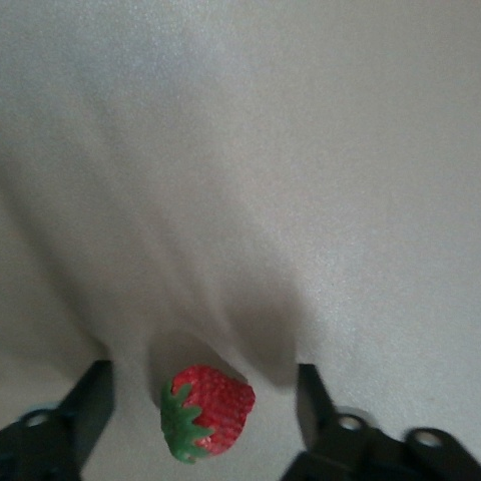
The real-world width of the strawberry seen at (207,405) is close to 32mm.
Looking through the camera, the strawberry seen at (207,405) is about 136mm away.
